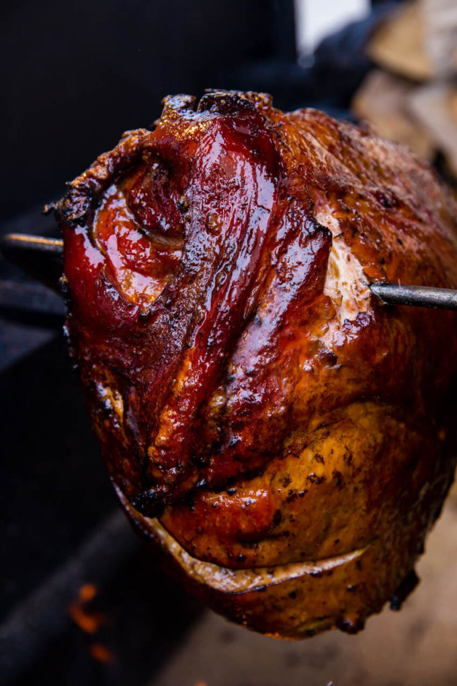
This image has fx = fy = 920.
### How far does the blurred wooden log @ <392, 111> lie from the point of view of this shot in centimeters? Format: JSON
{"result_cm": 106.5}

